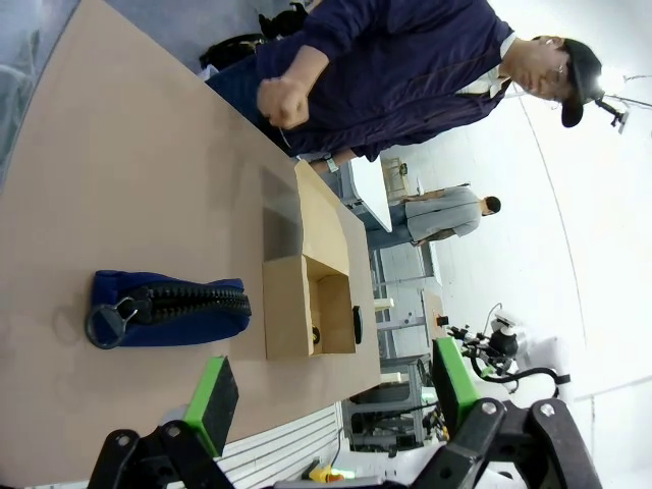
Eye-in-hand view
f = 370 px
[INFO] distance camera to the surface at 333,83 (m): 0.763
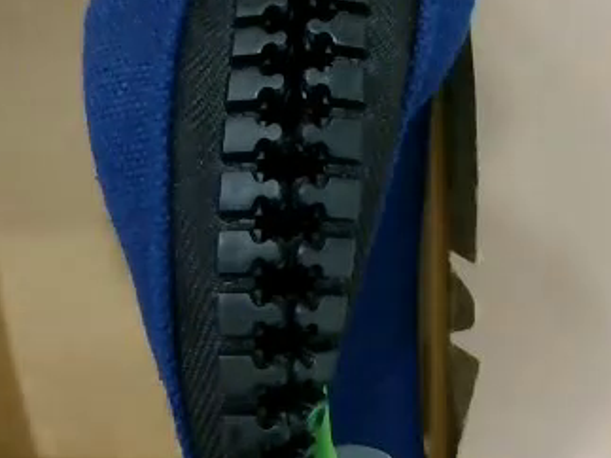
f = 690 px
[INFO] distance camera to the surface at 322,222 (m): 0.077
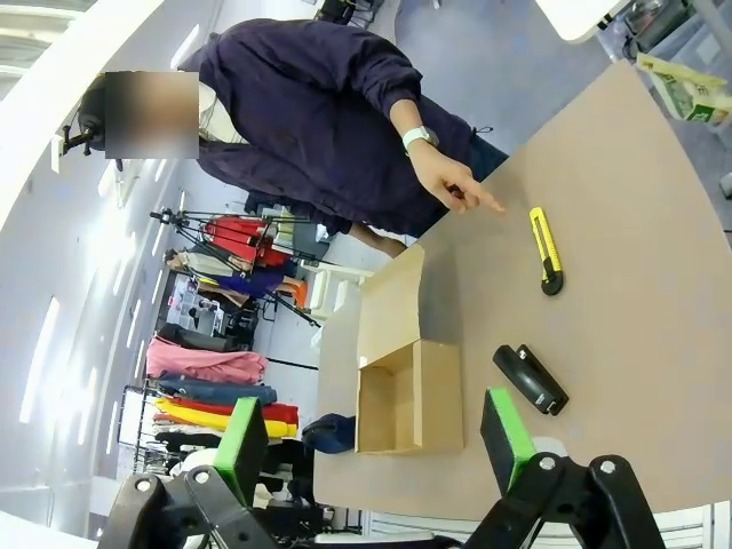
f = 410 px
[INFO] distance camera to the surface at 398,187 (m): 0.880
